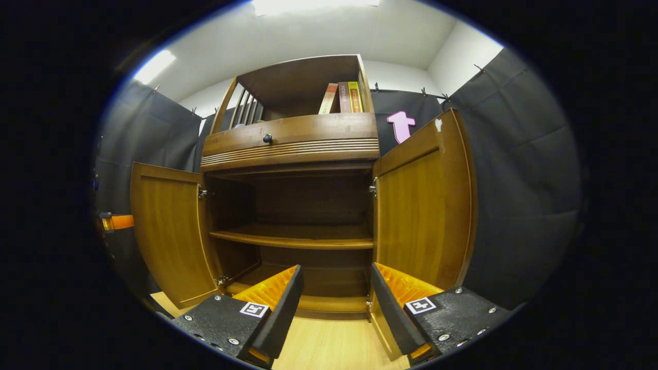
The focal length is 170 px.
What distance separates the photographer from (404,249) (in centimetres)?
23.7

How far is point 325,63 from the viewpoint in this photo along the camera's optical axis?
22.41 inches

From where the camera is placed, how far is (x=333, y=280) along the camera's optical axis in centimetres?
66.3

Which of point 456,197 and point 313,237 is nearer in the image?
point 456,197

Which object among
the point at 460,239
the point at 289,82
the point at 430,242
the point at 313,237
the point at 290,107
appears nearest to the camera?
the point at 460,239

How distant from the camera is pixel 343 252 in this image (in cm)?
80.7

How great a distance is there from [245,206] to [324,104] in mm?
659

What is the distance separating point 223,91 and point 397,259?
7.354 ft

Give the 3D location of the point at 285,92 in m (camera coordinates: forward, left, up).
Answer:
(0.776, 0.263, 0.635)

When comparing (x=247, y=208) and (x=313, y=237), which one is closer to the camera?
(x=313, y=237)

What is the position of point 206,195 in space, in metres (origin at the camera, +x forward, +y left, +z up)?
(0.469, 0.445, -0.026)

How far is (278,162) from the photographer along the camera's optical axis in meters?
0.407

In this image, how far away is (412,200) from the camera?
22.0 centimetres

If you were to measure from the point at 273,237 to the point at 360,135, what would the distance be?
1.438 ft

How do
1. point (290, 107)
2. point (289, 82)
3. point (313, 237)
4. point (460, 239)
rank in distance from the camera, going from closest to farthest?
point (460, 239) → point (313, 237) → point (289, 82) → point (290, 107)

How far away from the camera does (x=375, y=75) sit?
4.791ft

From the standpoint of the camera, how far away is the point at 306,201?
0.829 meters

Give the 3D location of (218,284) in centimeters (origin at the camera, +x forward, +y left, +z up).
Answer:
(41.9, 43.5, -42.3)

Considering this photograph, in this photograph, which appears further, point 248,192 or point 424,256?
point 248,192

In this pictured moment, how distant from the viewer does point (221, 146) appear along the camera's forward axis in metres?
0.435

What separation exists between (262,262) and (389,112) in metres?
1.358

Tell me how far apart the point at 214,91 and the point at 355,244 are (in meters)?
2.338

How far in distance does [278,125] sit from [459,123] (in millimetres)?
436
